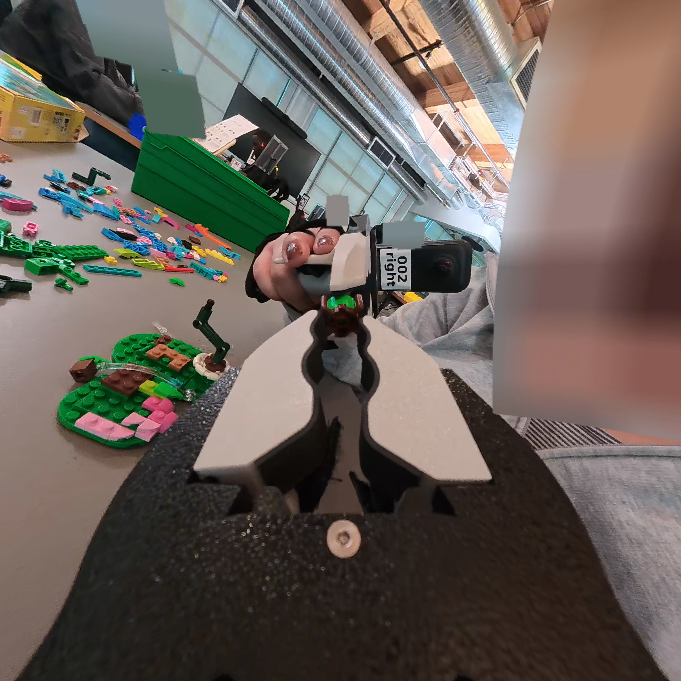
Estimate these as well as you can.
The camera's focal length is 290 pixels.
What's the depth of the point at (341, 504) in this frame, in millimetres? 201 millimetres
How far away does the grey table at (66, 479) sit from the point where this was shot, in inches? 4.9 inches
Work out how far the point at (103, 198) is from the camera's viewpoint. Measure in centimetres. 41.6 centimetres
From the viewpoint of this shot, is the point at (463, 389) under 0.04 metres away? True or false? False
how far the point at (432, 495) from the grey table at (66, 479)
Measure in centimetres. 15.4 centimetres
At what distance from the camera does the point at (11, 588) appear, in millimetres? 93 millimetres
